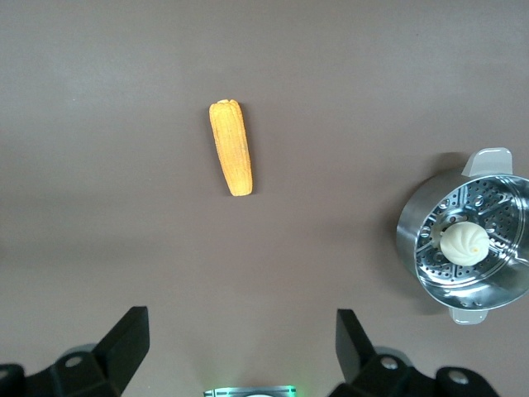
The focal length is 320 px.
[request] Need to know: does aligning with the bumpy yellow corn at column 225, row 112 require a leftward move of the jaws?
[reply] Yes
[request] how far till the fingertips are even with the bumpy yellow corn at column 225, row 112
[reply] 0.343 meters
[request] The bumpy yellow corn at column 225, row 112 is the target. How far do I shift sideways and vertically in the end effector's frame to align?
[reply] 0.049 meters left / 0.155 meters up
